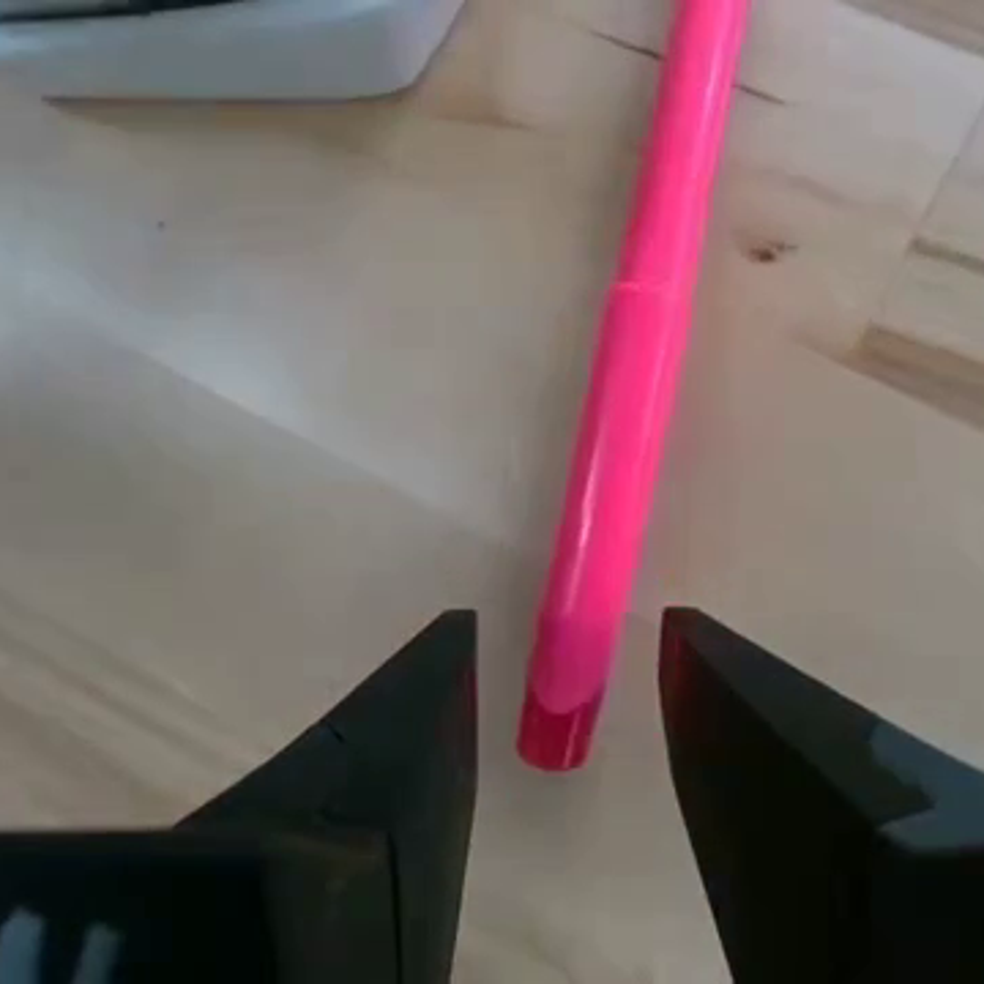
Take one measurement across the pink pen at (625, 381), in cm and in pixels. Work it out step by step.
True size ≈ 1.2 cm
Edges: (591, 374), (677, 392)
Apparent size = sqrt((677 - 591)^2 + (392 - 374)^2) = 88 px
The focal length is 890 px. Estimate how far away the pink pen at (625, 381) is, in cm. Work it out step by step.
Depth = focal length * true size / apparent size = 890 * 1.2 / 88 = 12.1 cm
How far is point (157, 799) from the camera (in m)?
0.146
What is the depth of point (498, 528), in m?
0.133
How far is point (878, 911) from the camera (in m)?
0.058
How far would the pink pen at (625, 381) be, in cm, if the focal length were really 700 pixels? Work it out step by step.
Depth = focal length * true size / apparent size = 700 * 1.2 / 88 = 9.5 cm
